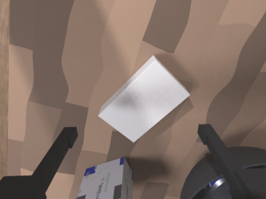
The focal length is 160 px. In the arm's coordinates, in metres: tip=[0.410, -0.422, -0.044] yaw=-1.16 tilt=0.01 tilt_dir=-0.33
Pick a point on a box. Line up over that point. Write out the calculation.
Box: pixel (143, 100)
Going straight down, the gripper lands at: (137, 104)
Offset right in the picture ≈ 0.007 m
Offset up in the picture ≈ 0.004 m
Picture right, in the arm's axes = (cos(yaw), sin(yaw)) = (cos(-1.16), sin(-1.16)) = (0.399, -0.917)
Picture up, in the arm's axes = (-sin(yaw), cos(yaw)) = (0.917, 0.399)
Move = offset right × picture right + offset up × picture up = 0.007 × (0.399, -0.917) + 0.004 × (0.917, 0.399) = (0.006, -0.005) m
New position = tip + move = (0.410, -0.422) + (0.006, -0.005) = (0.416, -0.427) m
Distance to move = √(0.006² + (-0.005)²) = 0.008 m
Already lined up (within 0.02 m)? 0.008 < 0.02, so yes
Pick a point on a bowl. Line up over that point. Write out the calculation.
Bowl: pixel (245, 159)
Going straight down, the gripper lands at: (137, 104)
Offset right in the picture ≈ 0.122 m
Offset up in the picture ≈ -0.055 m
Picture right, in the arm's axes = (cos(yaw), sin(yaw)) = (cos(-1.16), sin(-1.16)) = (0.399, -0.917)
Picture up, in the arm's axes = (-sin(yaw), cos(yaw)) = (0.917, 0.399)
Move = offset right × picture right + offset up × picture up = 0.122 × (0.399, -0.917) + (-0.055) × (0.917, 0.399) = (-0.002, -0.134) m
New position = tip + move = (0.410, -0.422) + (-0.002, -0.134) = (0.408, -0.556) m
Distance to move = √((-0.002)² + (-0.134)²) = 0.134 m
Already lined up (within 0.02 m)? 0.134 ≥ 0.02, so no
